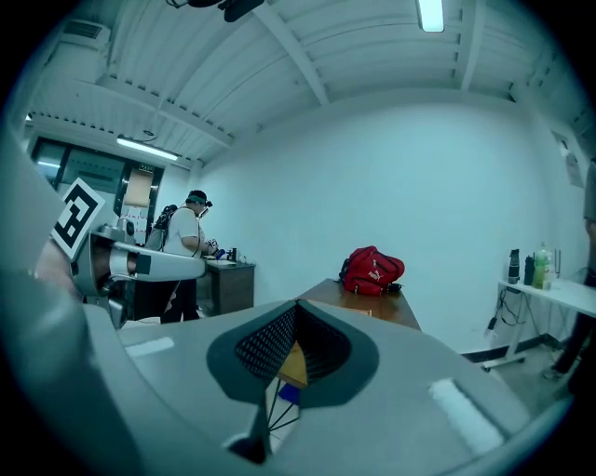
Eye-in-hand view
Pixel (x=331, y=120) sits 1.23 m from the camera.
The camera's distance to pixel (x=294, y=162) comes out to 1.41 m.
From the camera's viewpoint, the closer of pixel (x=420, y=179) and pixel (x=345, y=158) is pixel (x=420, y=179).
From the lens, pixel (x=289, y=284) is about 1.34 m away.
The photo places pixel (x=200, y=308) at a depth of 1.45 m.
